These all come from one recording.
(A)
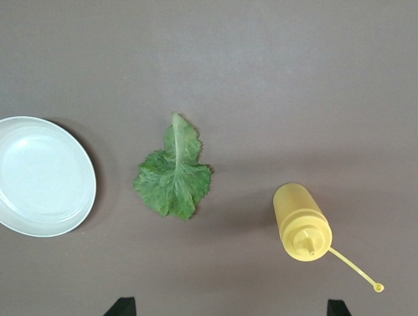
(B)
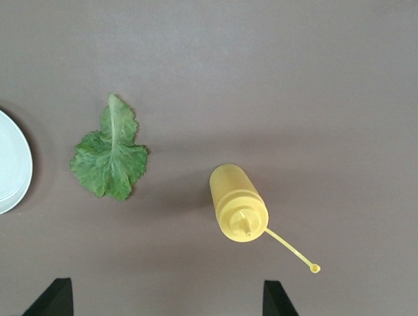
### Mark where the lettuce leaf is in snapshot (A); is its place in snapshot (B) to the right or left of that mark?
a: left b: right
a

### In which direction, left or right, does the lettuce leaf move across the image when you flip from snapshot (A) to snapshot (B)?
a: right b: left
b

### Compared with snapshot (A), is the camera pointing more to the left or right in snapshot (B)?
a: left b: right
b

